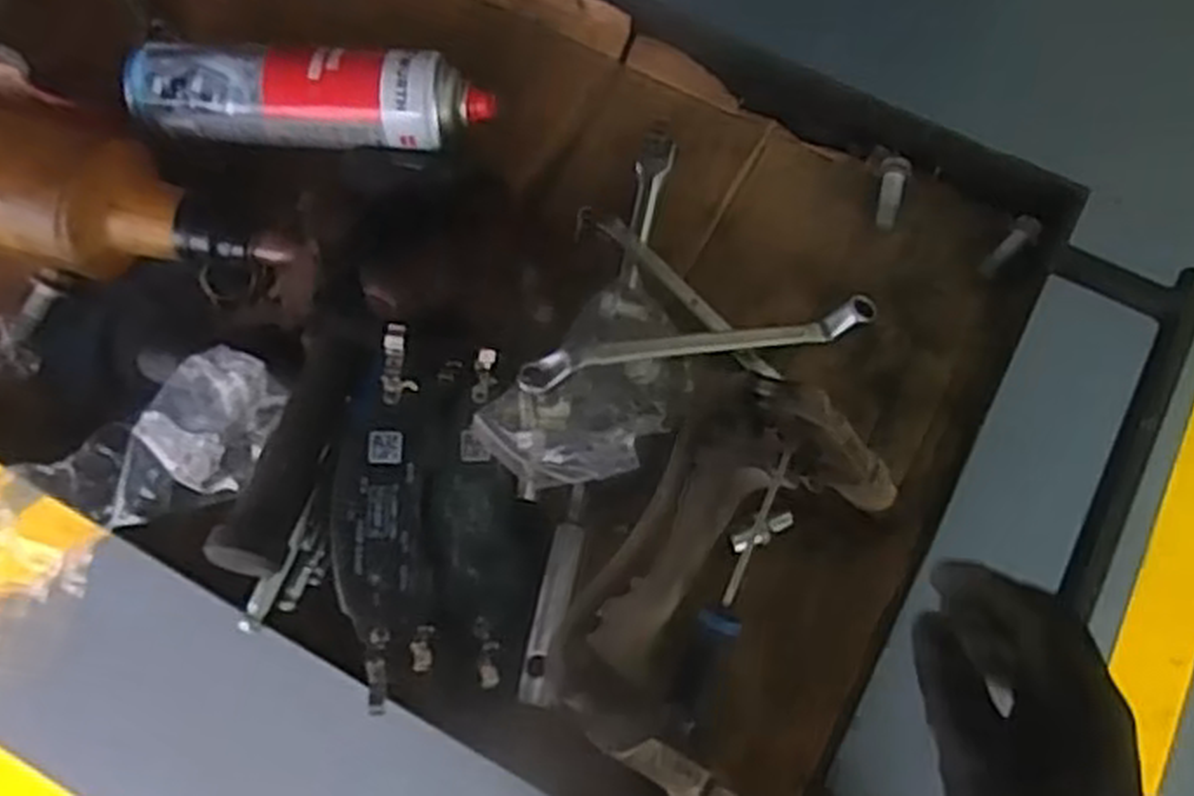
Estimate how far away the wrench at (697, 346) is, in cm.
57.5
